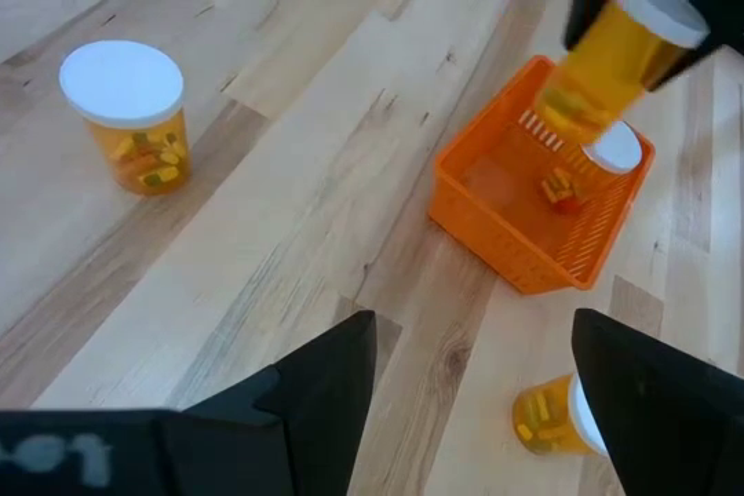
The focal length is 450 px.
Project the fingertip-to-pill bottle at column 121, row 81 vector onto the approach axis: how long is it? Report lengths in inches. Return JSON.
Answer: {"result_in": 4.2}
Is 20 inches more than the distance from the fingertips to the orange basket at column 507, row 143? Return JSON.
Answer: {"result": true}
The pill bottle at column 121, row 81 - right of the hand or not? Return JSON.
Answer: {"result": false}
